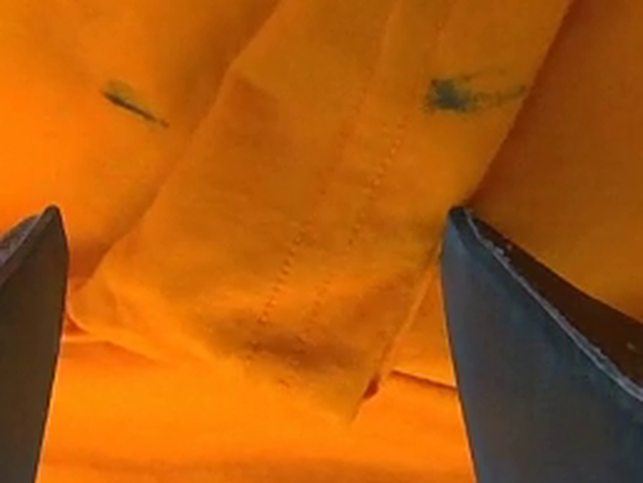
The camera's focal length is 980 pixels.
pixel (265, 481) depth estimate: 21cm
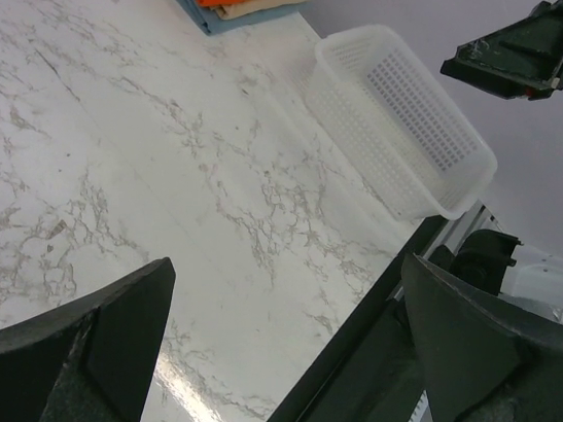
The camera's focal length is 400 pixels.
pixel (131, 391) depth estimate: 11cm
